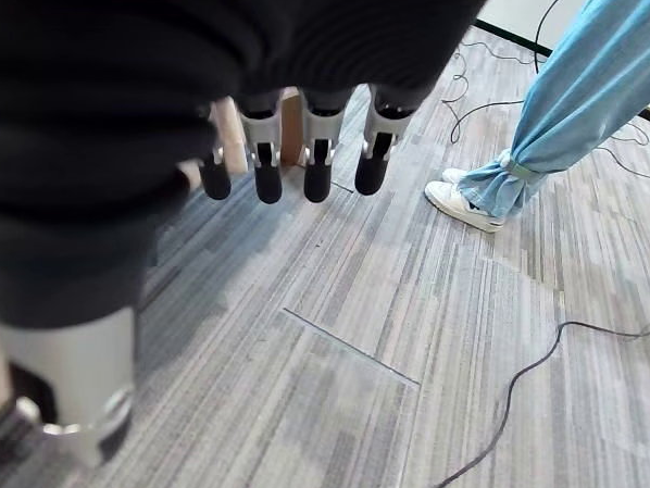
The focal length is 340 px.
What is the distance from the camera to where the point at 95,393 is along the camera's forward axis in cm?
8.9

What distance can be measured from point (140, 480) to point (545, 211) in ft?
3.836

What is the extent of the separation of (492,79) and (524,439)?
1608 mm

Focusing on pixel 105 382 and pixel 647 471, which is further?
pixel 647 471

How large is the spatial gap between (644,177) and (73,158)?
1843mm

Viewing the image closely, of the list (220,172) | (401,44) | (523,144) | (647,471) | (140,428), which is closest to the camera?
(401,44)

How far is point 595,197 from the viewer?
117.8 cm

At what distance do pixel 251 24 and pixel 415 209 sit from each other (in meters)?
0.911

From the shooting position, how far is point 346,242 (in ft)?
2.581

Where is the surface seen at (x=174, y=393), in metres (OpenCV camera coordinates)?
(-0.220, 0.219, 0.480)

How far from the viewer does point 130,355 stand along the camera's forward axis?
94 millimetres

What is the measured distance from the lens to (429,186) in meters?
0.993

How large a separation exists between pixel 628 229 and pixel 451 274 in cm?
71.6

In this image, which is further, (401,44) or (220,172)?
(220,172)

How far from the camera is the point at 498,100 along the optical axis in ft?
5.018

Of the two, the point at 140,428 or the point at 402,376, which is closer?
the point at 140,428

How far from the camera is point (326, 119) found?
5.72 inches

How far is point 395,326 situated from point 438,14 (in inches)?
24.86

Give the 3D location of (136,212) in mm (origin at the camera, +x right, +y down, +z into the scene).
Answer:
(-38, -6, 68)

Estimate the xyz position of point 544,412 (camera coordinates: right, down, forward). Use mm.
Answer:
(393, 304, 612)

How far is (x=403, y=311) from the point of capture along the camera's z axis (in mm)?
690

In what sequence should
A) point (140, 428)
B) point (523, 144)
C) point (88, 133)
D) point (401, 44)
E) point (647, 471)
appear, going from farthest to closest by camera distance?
1. point (523, 144)
2. point (647, 471)
3. point (140, 428)
4. point (401, 44)
5. point (88, 133)

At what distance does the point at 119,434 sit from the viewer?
0.105m
